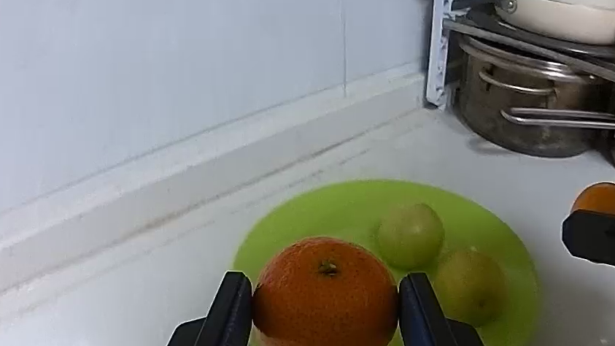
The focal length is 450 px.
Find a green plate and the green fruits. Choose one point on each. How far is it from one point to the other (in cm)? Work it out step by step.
Green plate: pixel (513, 258), depth ≈ 31.2 cm
Green fruits: pixel (411, 234), depth ≈ 31.1 cm
Gap across the image ≈ 8.3 cm
Depth gap = 31.2 - 31.1 = 0.1 cm
Distance = sqrt(gap across the image^2 + depth gap^2) = sqrt(8.3^2 + 0.1^2) = 8.3 cm
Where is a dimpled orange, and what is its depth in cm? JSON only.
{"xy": [325, 317], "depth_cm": 10.5}
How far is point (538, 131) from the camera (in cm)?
44.8
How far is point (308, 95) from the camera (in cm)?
46.2
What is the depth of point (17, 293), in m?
0.298
